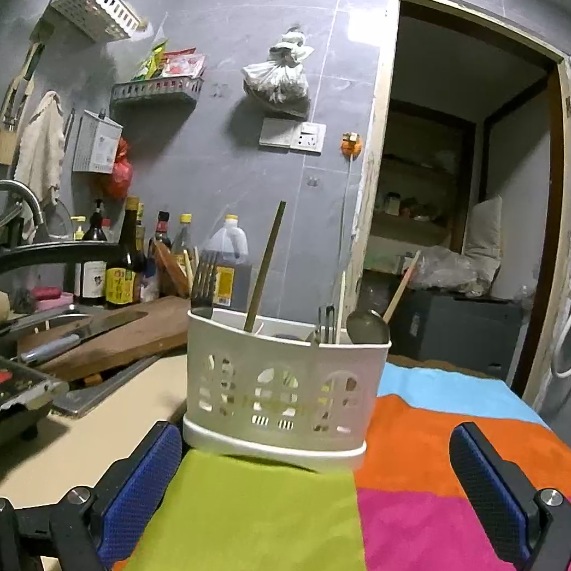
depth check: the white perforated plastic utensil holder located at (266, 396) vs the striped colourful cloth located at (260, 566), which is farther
white perforated plastic utensil holder
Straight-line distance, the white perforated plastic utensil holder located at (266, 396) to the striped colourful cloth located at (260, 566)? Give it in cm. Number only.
14.2
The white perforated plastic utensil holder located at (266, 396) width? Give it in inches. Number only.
6.8
